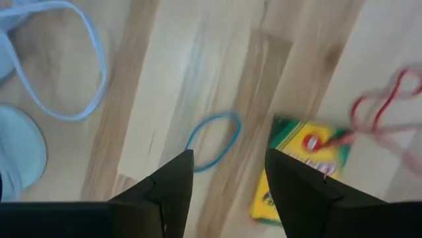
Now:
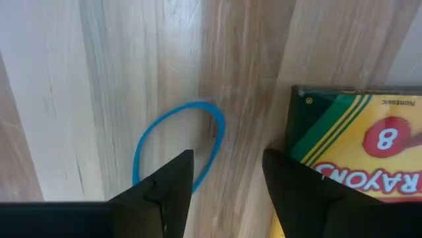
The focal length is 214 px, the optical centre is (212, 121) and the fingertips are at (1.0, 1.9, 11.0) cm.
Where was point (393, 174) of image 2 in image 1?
[316, 162]
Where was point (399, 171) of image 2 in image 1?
[317, 161]
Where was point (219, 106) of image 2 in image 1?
[239, 119]
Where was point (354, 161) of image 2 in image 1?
[298, 153]
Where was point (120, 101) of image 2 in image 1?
[191, 105]
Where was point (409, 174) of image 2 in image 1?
[322, 163]
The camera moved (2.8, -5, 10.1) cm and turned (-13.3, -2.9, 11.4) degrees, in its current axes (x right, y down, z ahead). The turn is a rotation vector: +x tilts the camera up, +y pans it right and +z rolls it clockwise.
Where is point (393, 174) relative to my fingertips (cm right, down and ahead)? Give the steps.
Match in image 1: (316, 162)
Lens distortion: small
With the camera's turn undone = (316, 162) rotated by (13.3, 2.9, -11.4) degrees = (330, 90)
Parallax in y = 90 - 174 = -84 px
Pixels from centre = 90 - 121 = -31 px
Depth = (focal length × move down - pixels from centre × move ahead) / parallax = (214 × (-5) - (-31) × 10.1) / (-84) = (-1070 - (-313.1)) / (-84) = -756.9 / (-84) = 9.0 cm
Right of the camera ≈ 7.8 cm
Down from the camera ≈ 2.3 cm
Offset = (right, down, depth) - fingertips = (7.8, 2.3, 9.0) - (1.0, 1.9, 11.0) = (6.8, 0.4, -2.0) cm
Would the fingertips close on that exact spot? no
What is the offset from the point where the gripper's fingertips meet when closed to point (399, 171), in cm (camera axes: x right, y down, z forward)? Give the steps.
Match in image 1: (317, 161)
Lens distortion: small
With the camera's turn undone = (317, 161) rotated by (13.3, 2.9, -11.4) degrees = (331, 89)
Parallax in y = 89 - 171 = -82 px
Pixels from centre = 89 - 121 = -32 px
Depth = (focal length × move down - pixels from centre × move ahead) / parallax = (214 × (-5) - (-32) × 10.1) / (-82) = (-1070 - (-323.2)) / (-82) = -746.8 / (-82) = 9.1 cm
Right of the camera ≈ 8.1 cm
Down from the camera ≈ 2.2 cm
Offset = (right, down, depth) - fingertips = (8.1, 2.2, 9.1) - (1.0, 1.9, 11.0) = (7.1, 0.3, -1.9) cm
Would the fingertips close on that exact spot? no
